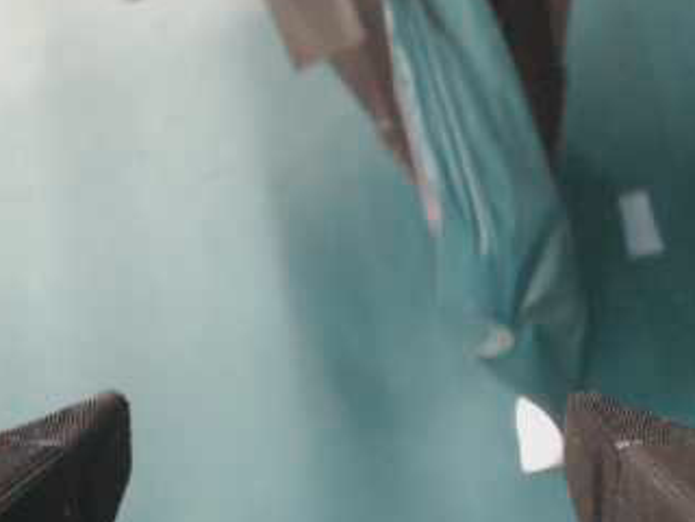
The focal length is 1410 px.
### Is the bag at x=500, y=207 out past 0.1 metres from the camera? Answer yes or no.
yes

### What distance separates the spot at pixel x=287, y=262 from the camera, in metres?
I'd say 0.391 metres.

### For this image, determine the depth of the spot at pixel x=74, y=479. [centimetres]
It's 13.9 centimetres away.

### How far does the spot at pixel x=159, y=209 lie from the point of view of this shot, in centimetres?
40.3 centimetres from the camera.

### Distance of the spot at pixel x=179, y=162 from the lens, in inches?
Somewhere near 16.1 inches.

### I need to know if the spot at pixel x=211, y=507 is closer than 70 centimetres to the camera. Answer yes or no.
yes

